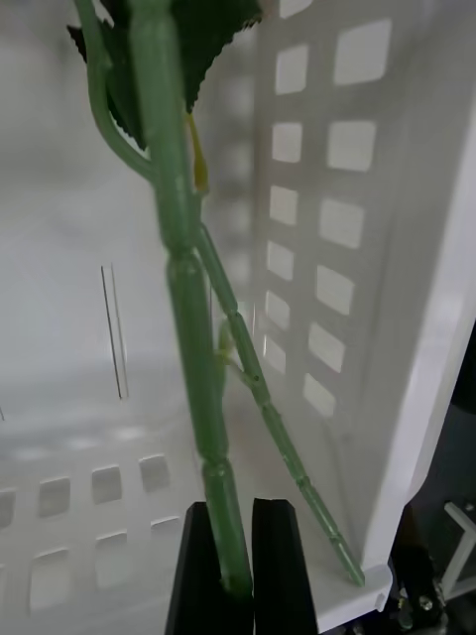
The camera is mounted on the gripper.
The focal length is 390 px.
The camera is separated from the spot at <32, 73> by 13.8 cm.
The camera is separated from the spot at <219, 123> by 16.5 cm.
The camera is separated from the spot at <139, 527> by 18.2 cm.
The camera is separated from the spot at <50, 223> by 16.0 cm.
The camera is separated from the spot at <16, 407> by 18.8 cm.
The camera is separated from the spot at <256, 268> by 19.4 cm.
